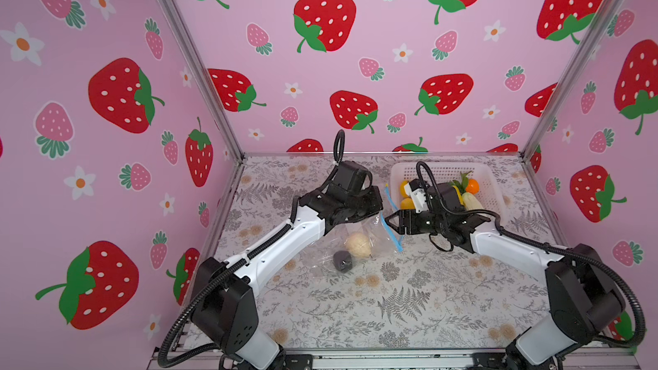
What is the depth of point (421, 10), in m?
0.860
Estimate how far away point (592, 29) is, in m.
0.878
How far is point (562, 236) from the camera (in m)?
1.058
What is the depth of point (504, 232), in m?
0.596
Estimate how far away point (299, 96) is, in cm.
107.7
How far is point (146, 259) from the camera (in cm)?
76.6
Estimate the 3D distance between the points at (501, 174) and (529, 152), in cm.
18.1
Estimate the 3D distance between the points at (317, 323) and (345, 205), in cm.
40.6
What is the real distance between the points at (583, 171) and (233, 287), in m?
1.039
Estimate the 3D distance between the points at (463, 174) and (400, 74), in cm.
40.7
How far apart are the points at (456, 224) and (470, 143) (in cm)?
66.5
